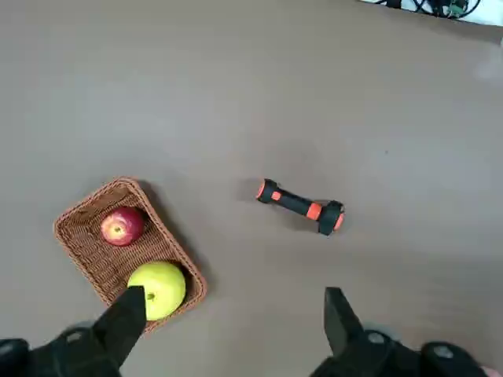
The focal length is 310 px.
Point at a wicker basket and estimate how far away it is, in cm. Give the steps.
Location: (105, 263)
Edges: (93, 284), (169, 231)
Size in pixels = sqrt((169 - 93)^2 + (284 - 231)^2) = 93 px
Physical size ≈ 19.2 cm
Distance from the camera = focal length * physical size / size in pixels = 310 * 19.2 / 93 = 64.0 cm
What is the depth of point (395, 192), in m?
0.663
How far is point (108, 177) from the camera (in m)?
0.643
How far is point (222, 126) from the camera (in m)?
0.642
